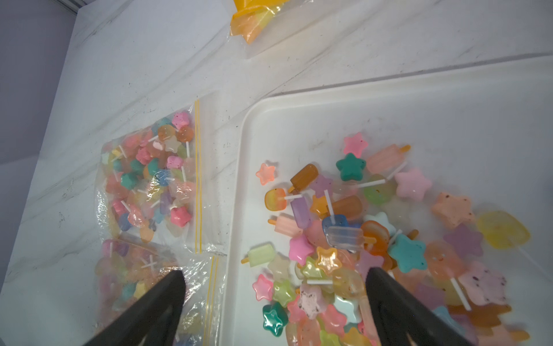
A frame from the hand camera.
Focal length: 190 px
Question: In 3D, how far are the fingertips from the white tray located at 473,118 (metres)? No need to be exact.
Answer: 0.18

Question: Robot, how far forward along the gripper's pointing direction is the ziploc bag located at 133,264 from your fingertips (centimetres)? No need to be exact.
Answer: 11

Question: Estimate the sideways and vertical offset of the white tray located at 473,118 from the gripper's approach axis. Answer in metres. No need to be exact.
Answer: right: 0.15; up: 0.05

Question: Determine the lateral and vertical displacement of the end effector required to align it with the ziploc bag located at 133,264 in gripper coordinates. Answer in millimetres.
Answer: left: 181; down: 127

